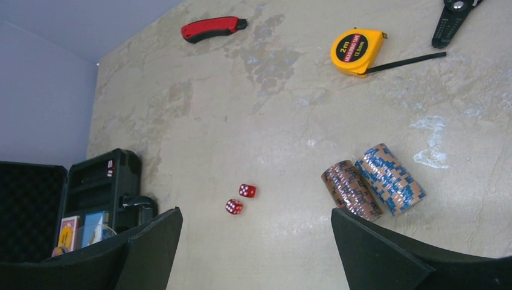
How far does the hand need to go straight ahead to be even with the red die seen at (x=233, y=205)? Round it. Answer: 0.14 metres.
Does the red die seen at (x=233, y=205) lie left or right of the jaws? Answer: Left.
